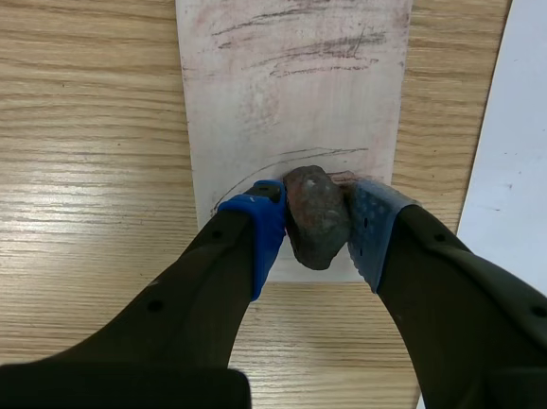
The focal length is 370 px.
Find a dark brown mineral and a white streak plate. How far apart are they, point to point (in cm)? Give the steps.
Dark brown mineral: pixel (316, 215), depth ≈ 11.2 cm
White streak plate: pixel (261, 103), depth ≈ 9.9 cm
Offset in the image plane ≈ 3.5 cm
Depth offset = 11.2 − 9.9 = 1.3 cm
Distance = √(offset in the image plane² + depth offset²) = √(3.5² + 1.3²) = 3.7 cm
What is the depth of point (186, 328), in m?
0.07
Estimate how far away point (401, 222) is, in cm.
9.8
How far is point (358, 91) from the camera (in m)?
0.10
